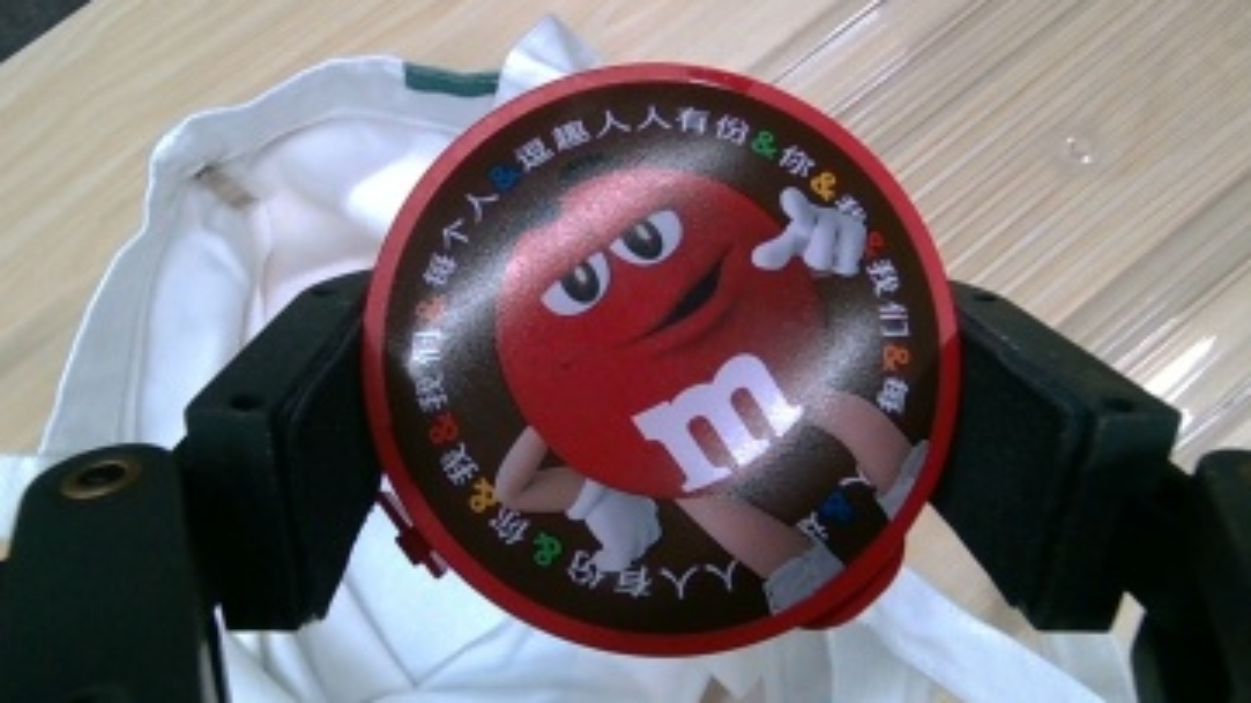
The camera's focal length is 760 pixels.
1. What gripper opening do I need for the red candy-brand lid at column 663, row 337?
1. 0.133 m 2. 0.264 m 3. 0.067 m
3
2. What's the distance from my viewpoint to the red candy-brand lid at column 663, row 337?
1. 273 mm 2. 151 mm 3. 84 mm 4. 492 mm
3
